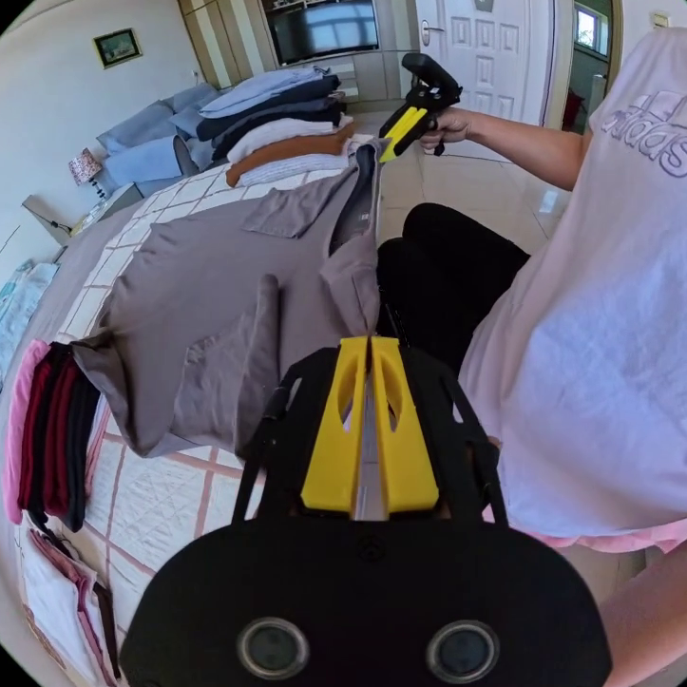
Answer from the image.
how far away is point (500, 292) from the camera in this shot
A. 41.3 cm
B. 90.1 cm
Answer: A
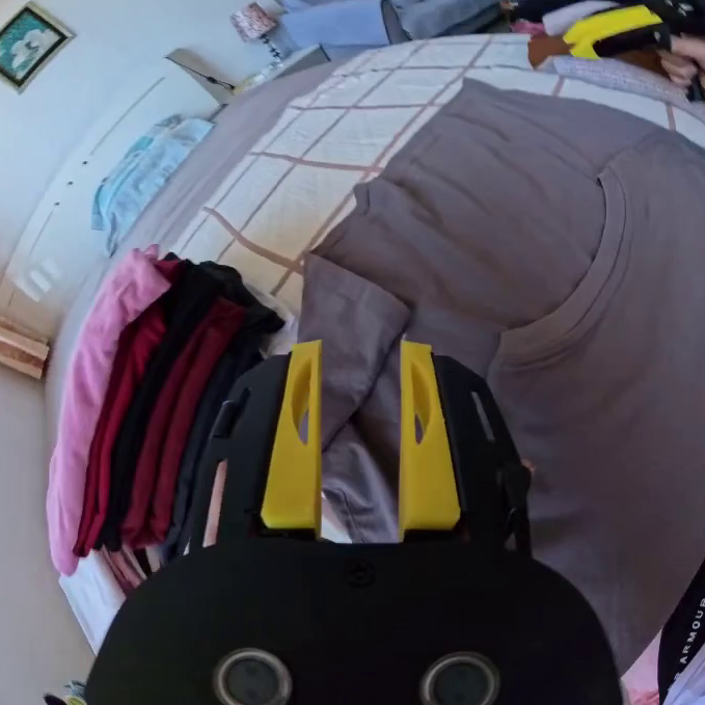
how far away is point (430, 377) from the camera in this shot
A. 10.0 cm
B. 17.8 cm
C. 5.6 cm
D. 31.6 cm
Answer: A
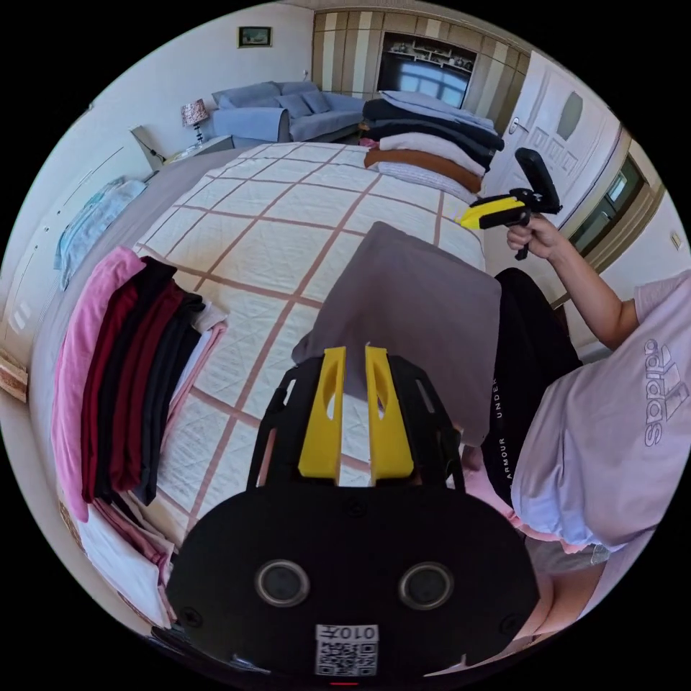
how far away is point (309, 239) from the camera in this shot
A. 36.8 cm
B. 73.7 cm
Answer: A
